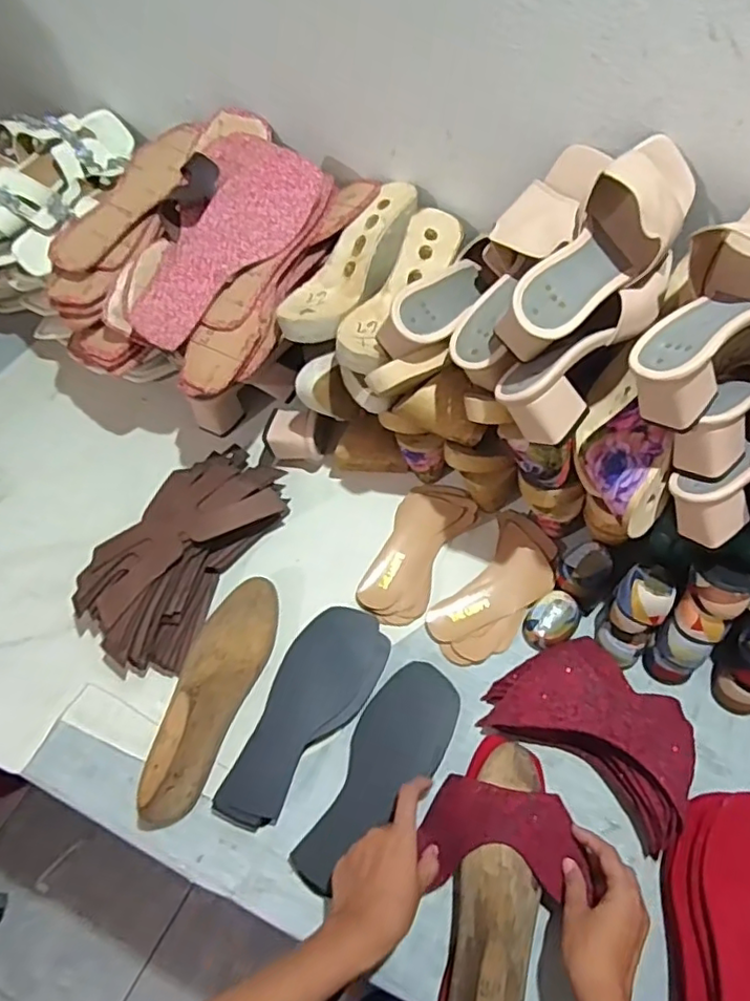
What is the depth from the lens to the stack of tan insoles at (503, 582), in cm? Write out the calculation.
Edge pixels: (542, 530), (446, 658)
Physical size across the view ≈ 18.2 cm
Apparent size = √((542 - 446)² + (658 - 530)²) = 160 px
Focal length ≈ 620 px
Depth = focal length · physical size / apparent size = 620 · 18.2 / 160 = 70.5 cm
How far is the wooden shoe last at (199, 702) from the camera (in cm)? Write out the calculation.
Edge pixels: (265, 578), (143, 827)
Physical size across the view ≈ 27.1 cm
Apparent size = √((265 - 143)² + (827 - 578)²) = 277 px
Depth = focal length · physical size / apparent size = 620 · 27.1 / 277 = 60.7 cm
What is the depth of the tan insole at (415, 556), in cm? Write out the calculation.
Edge pixels: (458, 489), (382, 623)
Physical size across the view ≈ 17.8 cm
Apparent size = √((458 - 382)² + (623 - 489)²) = 154 px
Depth = focal length · physical size / apparent size = 620 · 17.8 / 154 = 71.7 cm
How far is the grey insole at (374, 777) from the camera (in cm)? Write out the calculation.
Edge pixels: (434, 666), (318, 894)
Physical size across the view ≈ 24.9 cm
Apparent size = √((434 - 318)² + (894 - 666)²) = 256 px
Depth = focal length · physical size / apparent size = 620 · 24.9 / 256 = 60.3 cm
